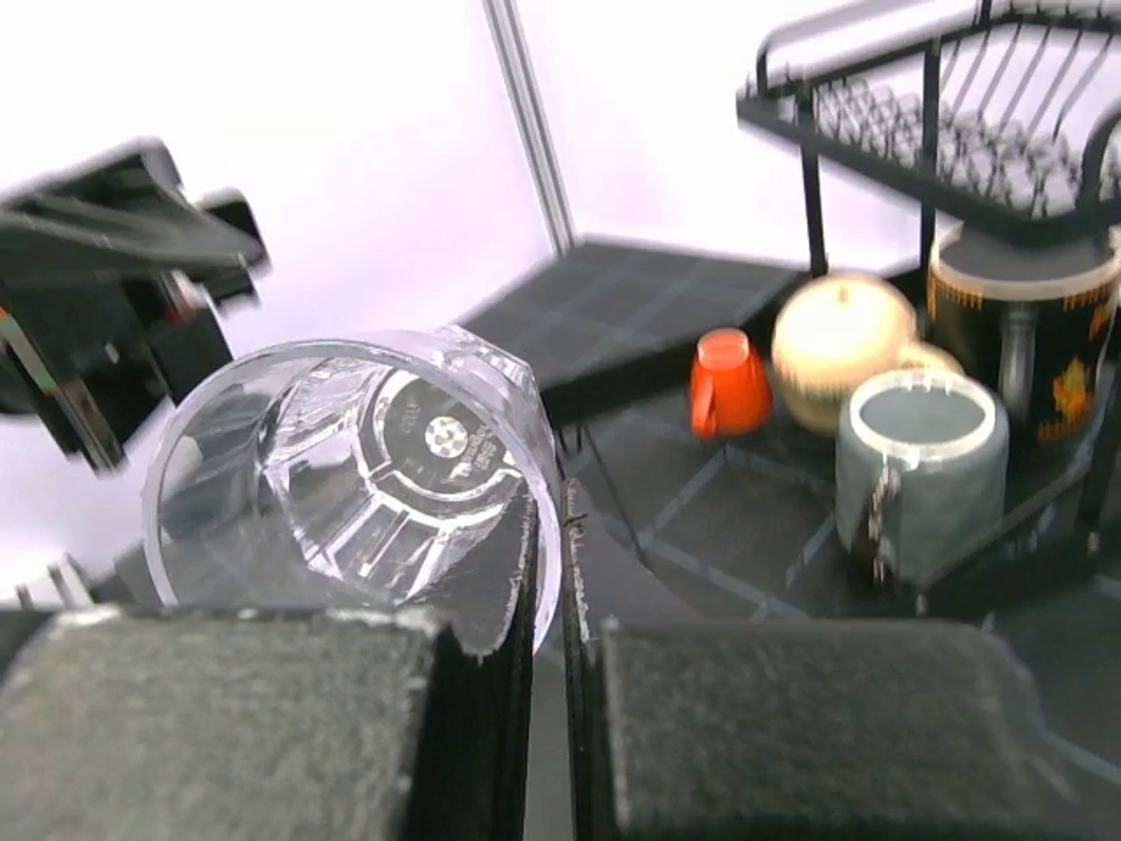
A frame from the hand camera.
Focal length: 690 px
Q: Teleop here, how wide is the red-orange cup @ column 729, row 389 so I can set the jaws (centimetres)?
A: Around 5.6 centimetres
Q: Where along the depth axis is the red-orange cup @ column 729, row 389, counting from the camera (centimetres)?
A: Around 51.3 centimetres
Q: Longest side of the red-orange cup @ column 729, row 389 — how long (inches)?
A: Around 3.2 inches
